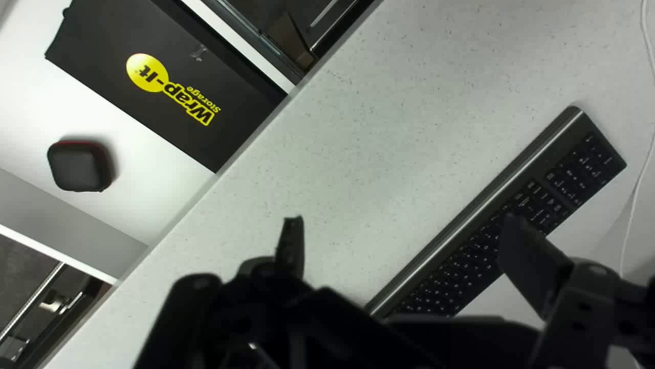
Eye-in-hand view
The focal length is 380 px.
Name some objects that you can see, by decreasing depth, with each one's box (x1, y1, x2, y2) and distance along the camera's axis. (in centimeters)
1. small black case: [47, 141, 112, 192], 51.4 cm
2. black keyboard: [366, 107, 626, 318], 49.2 cm
3. black Wrap-It storage box: [46, 0, 286, 172], 44.8 cm

